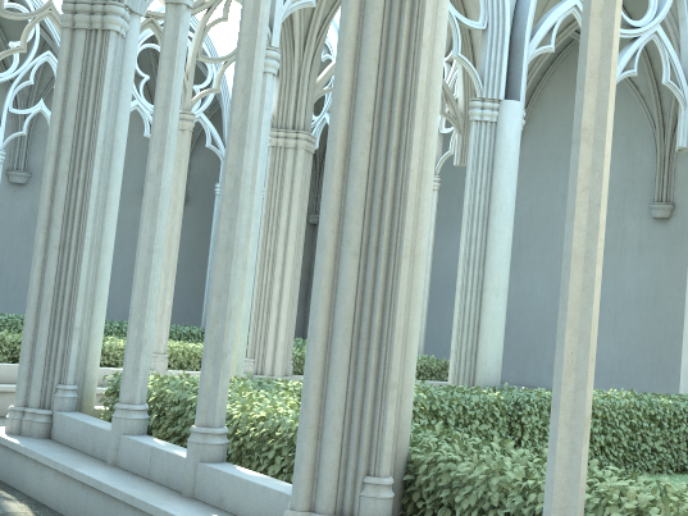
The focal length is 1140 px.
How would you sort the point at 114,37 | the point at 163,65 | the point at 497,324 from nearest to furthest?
the point at 163,65, the point at 114,37, the point at 497,324

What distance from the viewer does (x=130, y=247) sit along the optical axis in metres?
28.7

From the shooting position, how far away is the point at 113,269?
2848 centimetres

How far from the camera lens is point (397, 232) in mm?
5961

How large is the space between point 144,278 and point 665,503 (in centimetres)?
482

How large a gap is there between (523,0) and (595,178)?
332 inches

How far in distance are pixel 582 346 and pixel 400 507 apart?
1902 mm

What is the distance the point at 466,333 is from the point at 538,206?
39.1 ft

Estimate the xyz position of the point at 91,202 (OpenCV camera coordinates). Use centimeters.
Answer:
(-211, -47, 985)

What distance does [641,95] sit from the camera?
828 inches

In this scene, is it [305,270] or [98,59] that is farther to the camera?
[305,270]

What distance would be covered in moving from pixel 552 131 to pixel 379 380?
1851cm

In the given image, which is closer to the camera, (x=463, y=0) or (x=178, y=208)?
(x=178, y=208)

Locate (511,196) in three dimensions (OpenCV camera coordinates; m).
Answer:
(1.84, -0.67, 12.35)

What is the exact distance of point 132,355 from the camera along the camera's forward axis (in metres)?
8.63

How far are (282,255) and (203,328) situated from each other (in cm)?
819

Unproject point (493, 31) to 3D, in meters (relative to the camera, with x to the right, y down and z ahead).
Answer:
(1.66, -2.52, 12.43)

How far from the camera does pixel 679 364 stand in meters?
20.2

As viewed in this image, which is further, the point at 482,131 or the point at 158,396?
the point at 482,131

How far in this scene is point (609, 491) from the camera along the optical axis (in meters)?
5.23

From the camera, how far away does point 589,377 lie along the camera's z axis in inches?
186

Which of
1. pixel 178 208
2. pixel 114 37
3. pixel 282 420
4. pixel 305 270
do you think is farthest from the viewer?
pixel 305 270

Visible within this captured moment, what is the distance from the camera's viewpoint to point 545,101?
2394 cm
